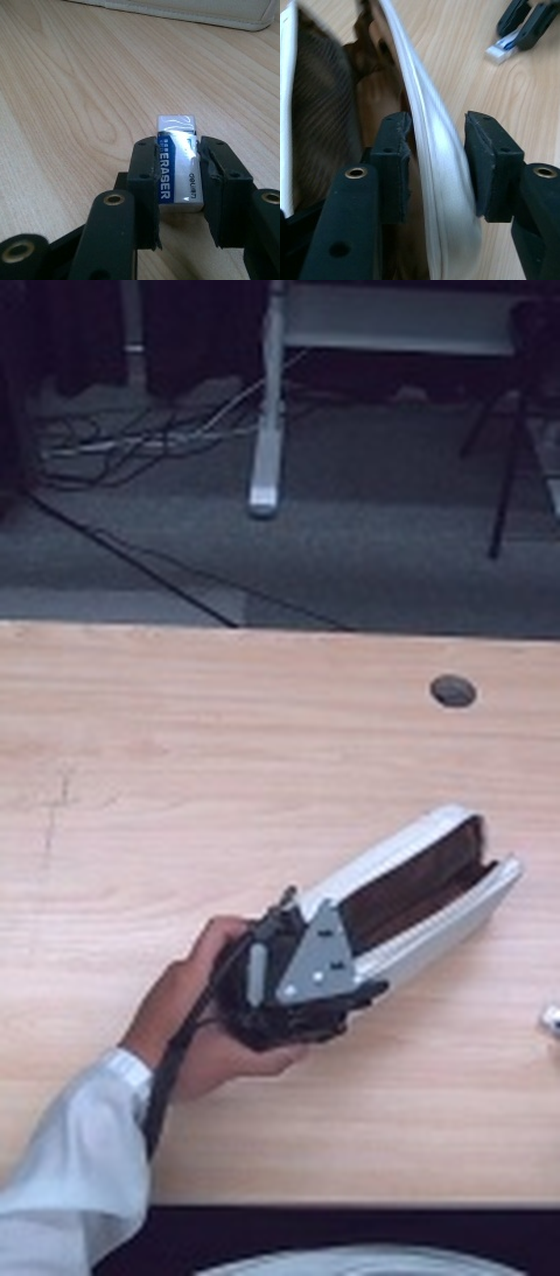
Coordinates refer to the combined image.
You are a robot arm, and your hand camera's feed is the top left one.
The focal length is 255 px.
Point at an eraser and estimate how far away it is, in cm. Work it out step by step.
Pixel: (179, 167)
Endpoints: (177, 116), (181, 212)
Size in pixels = √((181 - 177)² + (212 - 116)²) = 96 px
Physical size ≈ 3.5 cm
Distance from the camera = focal length × physical size / size in pixels = 255 × 3.5 / 96 = 9.3 cm
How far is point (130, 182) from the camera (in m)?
0.07
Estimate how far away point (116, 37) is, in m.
0.17
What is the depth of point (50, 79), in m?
0.15
